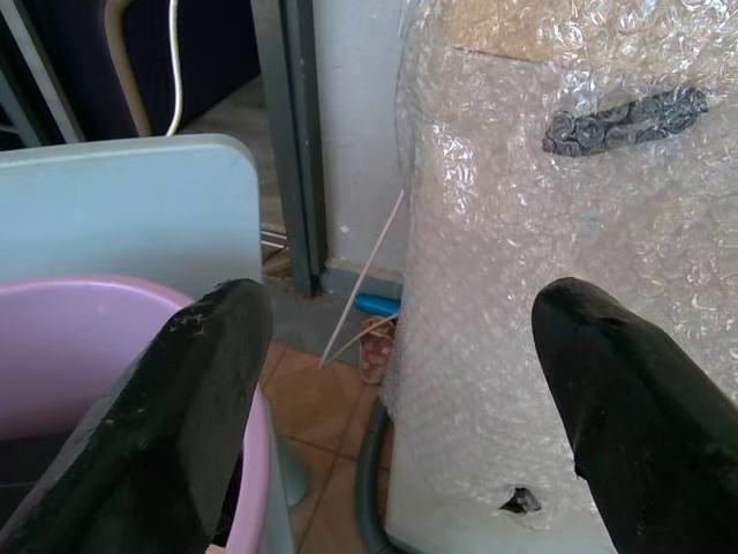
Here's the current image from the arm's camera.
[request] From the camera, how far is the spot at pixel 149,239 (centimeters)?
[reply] Seen from the camera, the spot at pixel 149,239 lies at a depth of 40.1 centimeters.
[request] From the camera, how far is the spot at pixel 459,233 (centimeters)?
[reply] Seen from the camera, the spot at pixel 459,233 lies at a depth of 23.3 centimeters.
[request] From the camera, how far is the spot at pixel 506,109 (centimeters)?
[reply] Seen from the camera, the spot at pixel 506,109 lies at a depth of 18.5 centimeters.
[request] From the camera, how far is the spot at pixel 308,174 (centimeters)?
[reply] Seen from the camera, the spot at pixel 308,174 lies at a depth of 86.7 centimeters.
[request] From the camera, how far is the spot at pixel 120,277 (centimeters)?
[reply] Seen from the camera, the spot at pixel 120,277 lies at a depth of 31.9 centimeters.
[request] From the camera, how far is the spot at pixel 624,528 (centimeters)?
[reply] Seen from the camera, the spot at pixel 624,528 lies at a depth of 7.0 centimeters.
